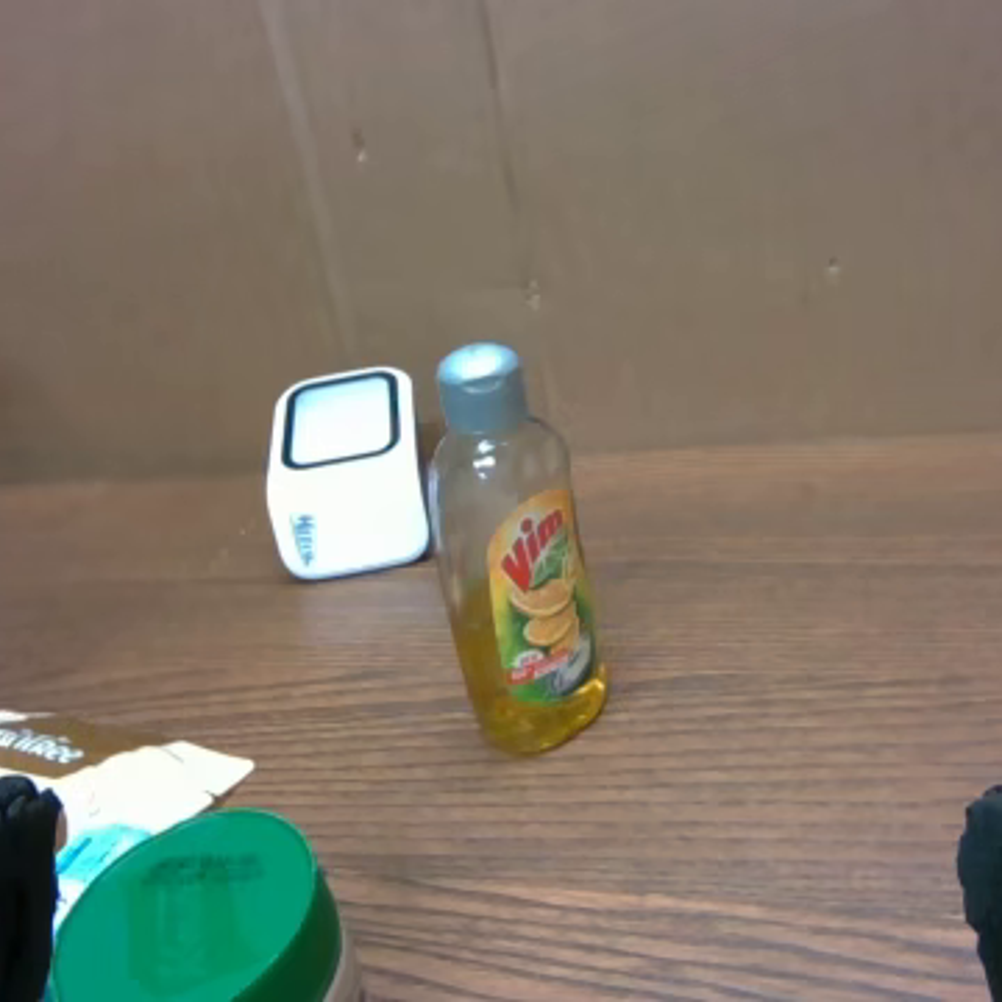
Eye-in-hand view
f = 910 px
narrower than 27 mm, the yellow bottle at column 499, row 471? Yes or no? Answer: No.
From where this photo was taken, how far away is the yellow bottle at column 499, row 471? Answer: 33.0 cm.
